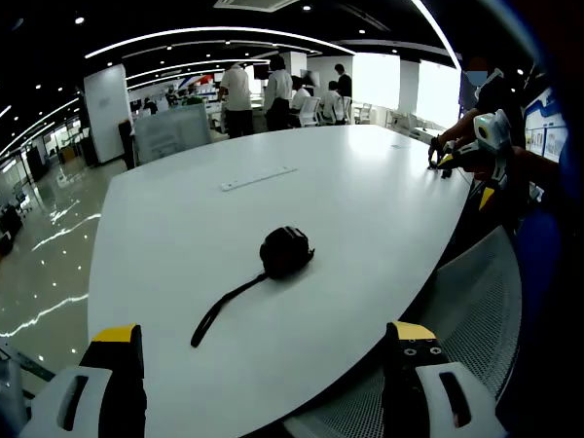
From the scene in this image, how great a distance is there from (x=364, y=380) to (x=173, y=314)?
12.81 inches

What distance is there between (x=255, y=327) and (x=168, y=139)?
1.140 meters

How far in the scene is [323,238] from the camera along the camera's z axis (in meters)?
0.461

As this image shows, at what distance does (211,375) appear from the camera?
215 mm

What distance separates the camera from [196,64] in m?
4.896

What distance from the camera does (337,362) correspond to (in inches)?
9.62

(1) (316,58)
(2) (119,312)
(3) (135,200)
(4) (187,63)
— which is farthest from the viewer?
(1) (316,58)

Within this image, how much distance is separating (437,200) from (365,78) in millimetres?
6010

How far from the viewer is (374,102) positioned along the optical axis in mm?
4834

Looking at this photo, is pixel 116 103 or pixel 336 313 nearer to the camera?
pixel 336 313

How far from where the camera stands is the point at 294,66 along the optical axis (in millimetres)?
5415

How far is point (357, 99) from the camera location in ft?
16.945

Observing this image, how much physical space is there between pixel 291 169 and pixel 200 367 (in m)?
0.686

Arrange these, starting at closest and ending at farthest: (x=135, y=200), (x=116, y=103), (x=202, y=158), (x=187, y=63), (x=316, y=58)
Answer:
(x=135, y=200)
(x=202, y=158)
(x=116, y=103)
(x=187, y=63)
(x=316, y=58)

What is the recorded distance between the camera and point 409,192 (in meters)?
0.688

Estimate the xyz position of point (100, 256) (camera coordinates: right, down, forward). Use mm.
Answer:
(-489, 94, 357)

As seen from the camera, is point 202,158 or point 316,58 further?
point 316,58

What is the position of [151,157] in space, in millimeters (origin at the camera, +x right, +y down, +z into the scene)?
(-786, -362, 941)

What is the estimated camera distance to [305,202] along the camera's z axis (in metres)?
0.578

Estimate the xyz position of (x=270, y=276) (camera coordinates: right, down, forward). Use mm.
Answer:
(-39, 106, 366)

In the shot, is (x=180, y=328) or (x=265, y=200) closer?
(x=180, y=328)

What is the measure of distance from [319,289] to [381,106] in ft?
19.434

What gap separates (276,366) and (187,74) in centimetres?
766.8
